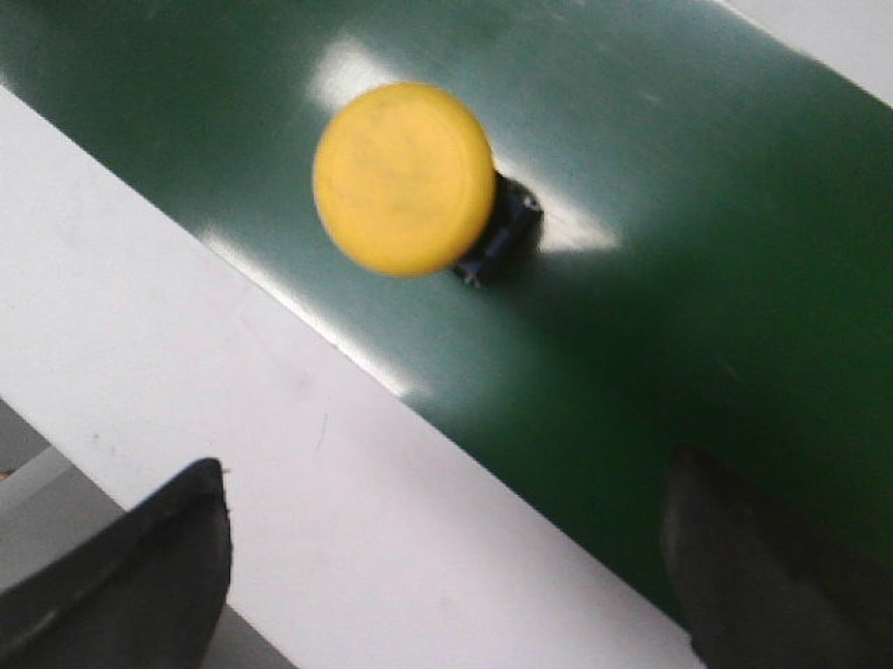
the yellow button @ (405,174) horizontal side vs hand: left
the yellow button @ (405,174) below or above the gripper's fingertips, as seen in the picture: above
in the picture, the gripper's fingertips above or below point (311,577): above
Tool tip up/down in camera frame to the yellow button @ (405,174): up
